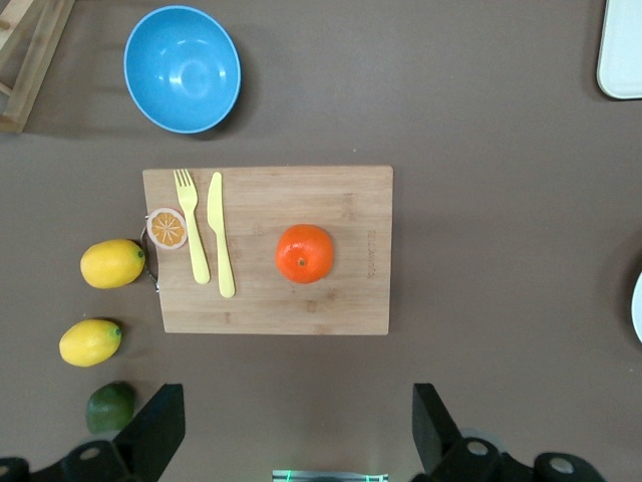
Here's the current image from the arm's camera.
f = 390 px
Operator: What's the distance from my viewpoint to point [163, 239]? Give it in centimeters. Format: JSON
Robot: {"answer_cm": 52.8}
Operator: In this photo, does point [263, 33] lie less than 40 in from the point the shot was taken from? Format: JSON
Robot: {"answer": true}
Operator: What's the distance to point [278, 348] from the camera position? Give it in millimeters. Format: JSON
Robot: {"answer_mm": 583}
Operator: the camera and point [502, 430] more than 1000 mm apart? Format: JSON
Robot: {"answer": false}
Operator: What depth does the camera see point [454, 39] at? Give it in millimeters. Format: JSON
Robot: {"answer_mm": 465}
